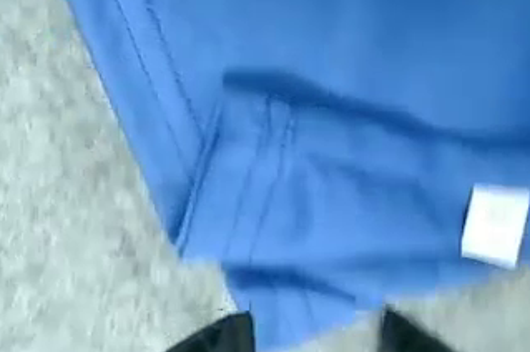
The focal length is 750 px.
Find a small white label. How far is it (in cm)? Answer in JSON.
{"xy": [495, 220], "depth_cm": 19.5}
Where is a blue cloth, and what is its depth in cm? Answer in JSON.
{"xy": [356, 14], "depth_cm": 17.2}
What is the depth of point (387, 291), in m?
0.207
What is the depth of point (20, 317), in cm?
20.9
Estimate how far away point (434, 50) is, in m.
0.177
